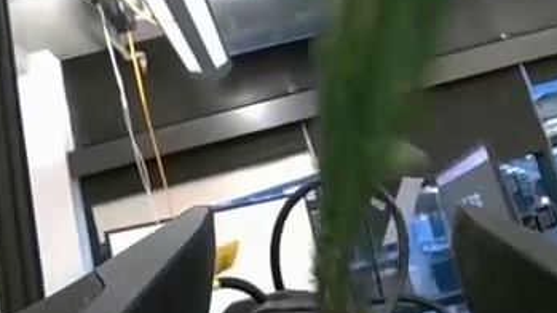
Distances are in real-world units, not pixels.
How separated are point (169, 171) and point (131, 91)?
2.114 ft

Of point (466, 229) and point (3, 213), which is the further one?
point (3, 213)

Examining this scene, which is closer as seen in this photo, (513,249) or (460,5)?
(513,249)

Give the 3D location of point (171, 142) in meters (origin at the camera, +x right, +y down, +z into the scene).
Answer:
(-0.735, -0.097, 3.597)

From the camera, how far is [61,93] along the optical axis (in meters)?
3.777

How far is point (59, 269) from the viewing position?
3265mm

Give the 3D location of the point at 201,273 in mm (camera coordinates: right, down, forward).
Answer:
(-14, 21, 93)

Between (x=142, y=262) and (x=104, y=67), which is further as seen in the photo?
(x=104, y=67)

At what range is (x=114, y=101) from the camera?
3705 mm

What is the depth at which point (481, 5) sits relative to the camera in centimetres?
372.7

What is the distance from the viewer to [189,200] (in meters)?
3.572

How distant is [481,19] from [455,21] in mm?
184

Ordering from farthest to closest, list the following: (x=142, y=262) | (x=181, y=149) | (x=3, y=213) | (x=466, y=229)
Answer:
1. (x=181, y=149)
2. (x=3, y=213)
3. (x=466, y=229)
4. (x=142, y=262)

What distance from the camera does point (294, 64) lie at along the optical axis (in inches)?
144.04

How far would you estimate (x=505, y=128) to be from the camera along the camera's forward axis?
359.7 centimetres

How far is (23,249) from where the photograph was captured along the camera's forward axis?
545mm

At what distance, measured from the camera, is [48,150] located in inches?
138.48

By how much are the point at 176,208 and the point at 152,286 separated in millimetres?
3581

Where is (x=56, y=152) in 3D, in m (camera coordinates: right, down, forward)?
(-1.514, -0.030, 3.572)

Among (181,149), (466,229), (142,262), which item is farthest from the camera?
(181,149)

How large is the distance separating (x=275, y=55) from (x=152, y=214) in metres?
1.397

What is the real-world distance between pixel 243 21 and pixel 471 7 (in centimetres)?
167.6

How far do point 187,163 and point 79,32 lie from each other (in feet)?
3.847
